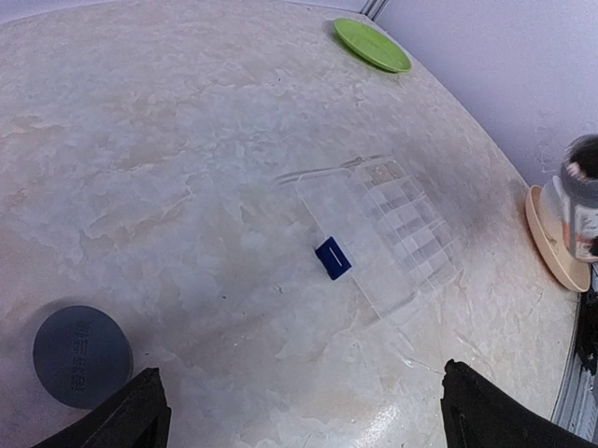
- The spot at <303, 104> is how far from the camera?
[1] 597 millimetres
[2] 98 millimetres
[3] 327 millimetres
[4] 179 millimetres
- 3
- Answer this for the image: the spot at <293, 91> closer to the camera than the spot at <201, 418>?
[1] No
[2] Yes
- 1
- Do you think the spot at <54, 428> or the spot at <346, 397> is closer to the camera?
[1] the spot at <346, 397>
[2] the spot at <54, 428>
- 2
